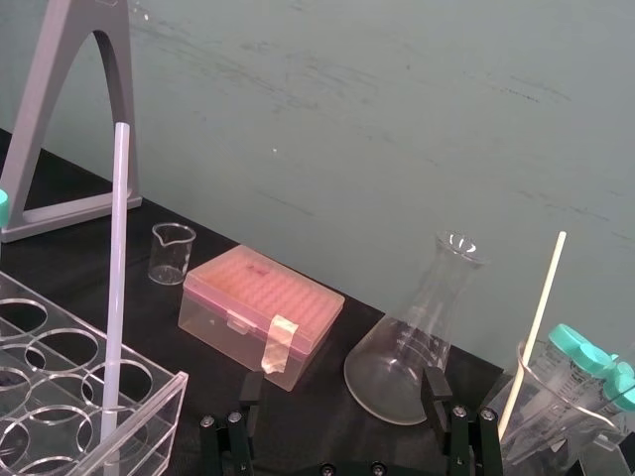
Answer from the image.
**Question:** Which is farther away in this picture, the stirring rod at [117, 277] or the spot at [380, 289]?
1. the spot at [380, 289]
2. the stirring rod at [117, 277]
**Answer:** 1

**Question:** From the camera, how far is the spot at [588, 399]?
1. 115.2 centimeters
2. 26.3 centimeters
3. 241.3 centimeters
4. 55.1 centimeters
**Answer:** 2

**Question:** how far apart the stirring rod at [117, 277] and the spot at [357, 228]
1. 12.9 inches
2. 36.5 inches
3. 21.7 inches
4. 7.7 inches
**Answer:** 3

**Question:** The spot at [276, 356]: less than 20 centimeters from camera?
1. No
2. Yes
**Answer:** 1

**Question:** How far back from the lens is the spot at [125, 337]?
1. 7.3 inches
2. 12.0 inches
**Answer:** 2

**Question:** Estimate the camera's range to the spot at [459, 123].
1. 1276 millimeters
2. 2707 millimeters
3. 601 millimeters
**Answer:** 3

